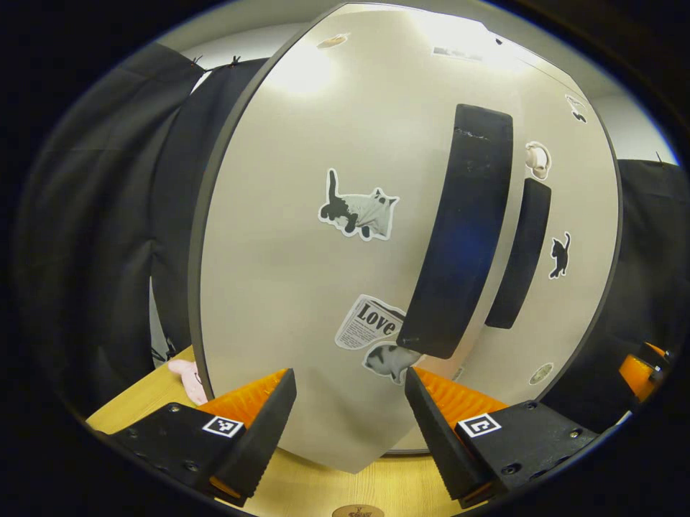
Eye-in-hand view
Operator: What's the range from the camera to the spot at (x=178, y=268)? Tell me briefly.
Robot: 666 mm.
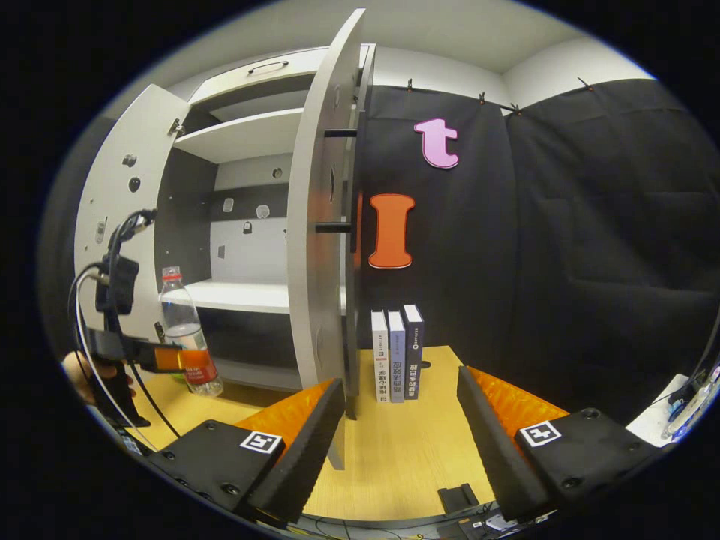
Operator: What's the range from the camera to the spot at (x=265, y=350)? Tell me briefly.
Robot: 639 mm.
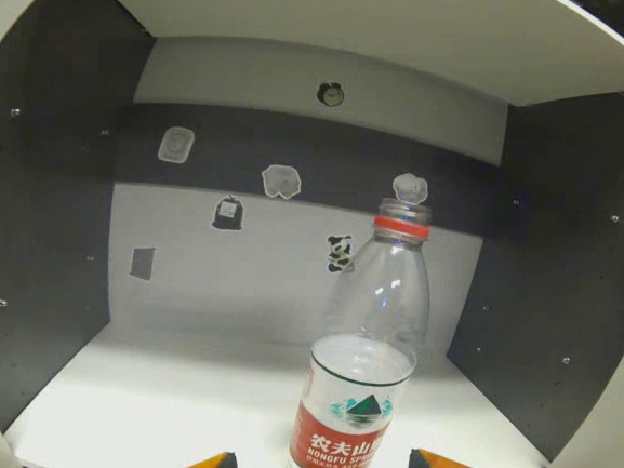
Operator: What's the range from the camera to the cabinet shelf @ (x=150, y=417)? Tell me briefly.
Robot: 230 mm.
